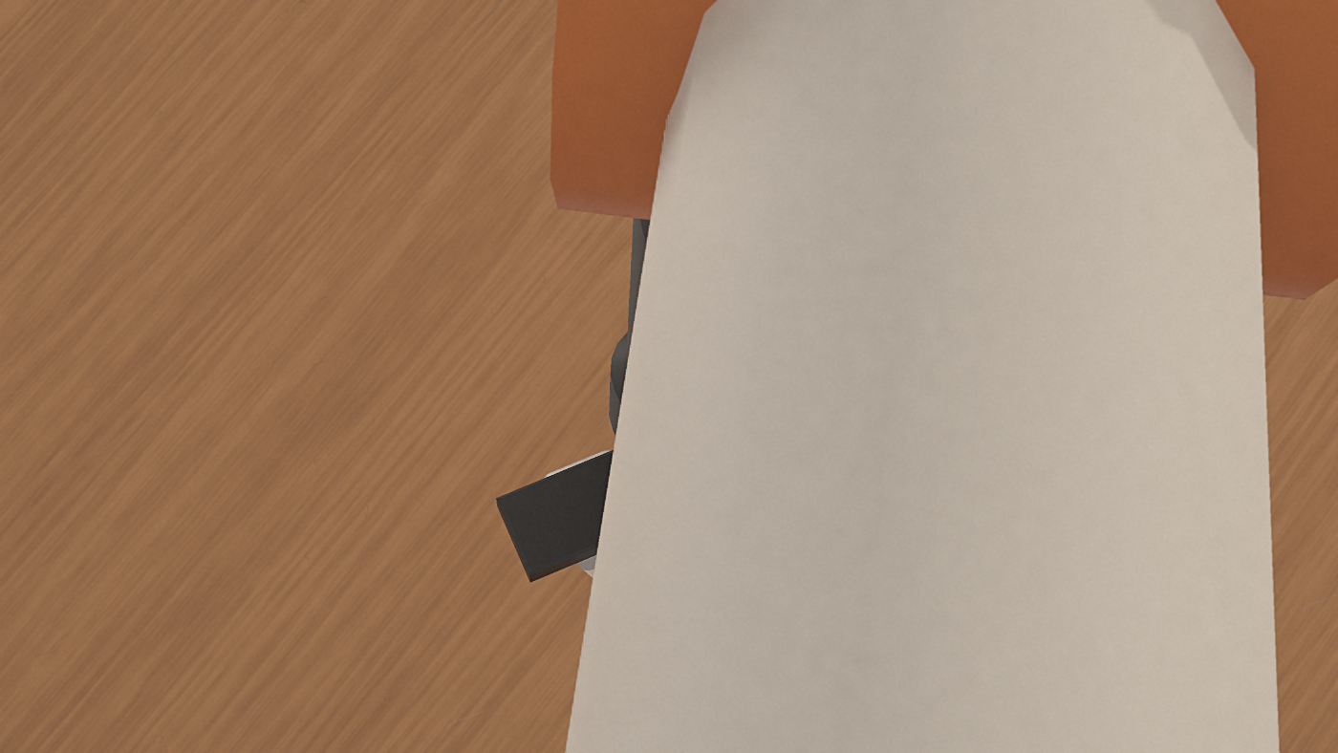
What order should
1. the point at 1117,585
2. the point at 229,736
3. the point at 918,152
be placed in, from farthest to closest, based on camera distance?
the point at 229,736
the point at 918,152
the point at 1117,585

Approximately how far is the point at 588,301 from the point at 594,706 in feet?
4.640

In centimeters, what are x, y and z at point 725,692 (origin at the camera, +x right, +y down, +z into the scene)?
(0.4, 2.1, 18.1)

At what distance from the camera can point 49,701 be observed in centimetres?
151.4

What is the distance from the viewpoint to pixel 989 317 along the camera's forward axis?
197 mm

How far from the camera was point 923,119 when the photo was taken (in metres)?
0.210

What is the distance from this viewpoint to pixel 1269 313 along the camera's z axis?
63.50 inches

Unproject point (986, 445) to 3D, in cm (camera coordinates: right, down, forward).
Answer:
(2.2, 0.5, 19.0)

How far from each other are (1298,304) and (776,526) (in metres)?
1.475

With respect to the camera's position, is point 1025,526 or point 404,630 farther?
point 404,630

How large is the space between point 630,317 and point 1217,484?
18.7cm

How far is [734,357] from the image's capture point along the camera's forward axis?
0.202 meters

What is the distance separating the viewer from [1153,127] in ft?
0.706

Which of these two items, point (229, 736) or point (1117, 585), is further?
point (229, 736)

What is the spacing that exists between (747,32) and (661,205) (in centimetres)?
1.7

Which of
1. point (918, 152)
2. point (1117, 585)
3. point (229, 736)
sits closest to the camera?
point (1117, 585)

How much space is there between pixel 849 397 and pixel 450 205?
144.2 centimetres

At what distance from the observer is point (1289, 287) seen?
0.263 metres

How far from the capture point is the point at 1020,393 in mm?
193

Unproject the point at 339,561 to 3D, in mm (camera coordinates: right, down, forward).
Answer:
(-189, 106, 1546)

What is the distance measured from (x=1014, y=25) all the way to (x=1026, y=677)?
63mm

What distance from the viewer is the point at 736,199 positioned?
215 millimetres

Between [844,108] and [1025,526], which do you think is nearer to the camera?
[1025,526]
